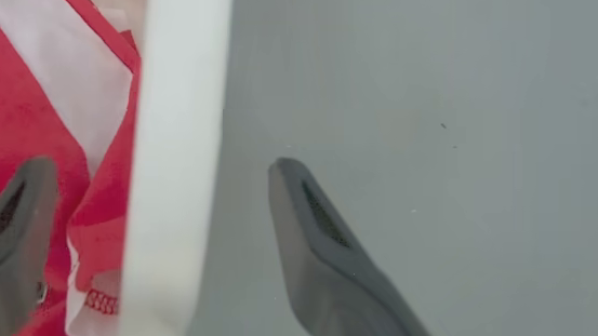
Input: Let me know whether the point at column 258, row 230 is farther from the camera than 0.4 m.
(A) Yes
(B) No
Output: (B) No
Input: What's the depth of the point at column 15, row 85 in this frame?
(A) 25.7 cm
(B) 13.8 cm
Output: (B) 13.8 cm
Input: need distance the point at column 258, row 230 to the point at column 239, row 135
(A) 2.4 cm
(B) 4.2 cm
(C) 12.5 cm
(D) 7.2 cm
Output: (B) 4.2 cm
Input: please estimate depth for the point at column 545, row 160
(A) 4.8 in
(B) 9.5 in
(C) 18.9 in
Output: (B) 9.5 in
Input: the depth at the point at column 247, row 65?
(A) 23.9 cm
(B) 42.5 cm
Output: (A) 23.9 cm
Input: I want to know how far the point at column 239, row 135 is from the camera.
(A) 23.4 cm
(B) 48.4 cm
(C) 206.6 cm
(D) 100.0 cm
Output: (A) 23.4 cm
